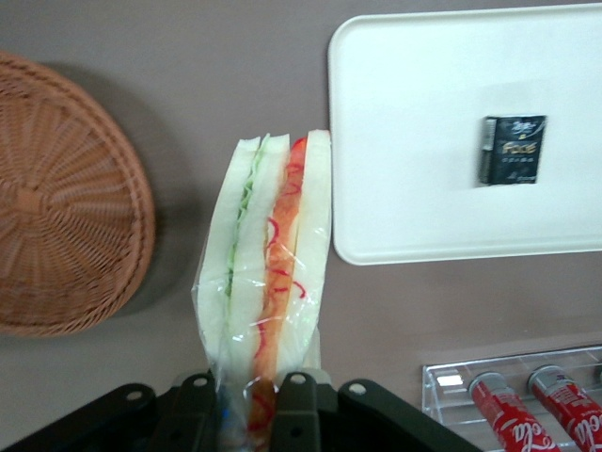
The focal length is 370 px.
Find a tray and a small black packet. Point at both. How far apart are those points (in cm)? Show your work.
Tray: pixel (417, 80), depth: about 38.3 cm
Small black packet: pixel (513, 138), depth: about 37.6 cm
Gap in the image plane: about 11.6 cm
Depth gap = 38.3 - 37.6 = 0.7 cm
Straight-line distance = sqrt(gap in the image plane^2 + depth gap^2) = sqrt(11.6^2 + 0.7^2) = 11.6 cm
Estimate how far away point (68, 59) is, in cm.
36.9
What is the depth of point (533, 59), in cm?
38.0
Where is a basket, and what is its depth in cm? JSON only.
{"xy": [78, 211], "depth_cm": 40.1}
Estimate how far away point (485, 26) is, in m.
0.369
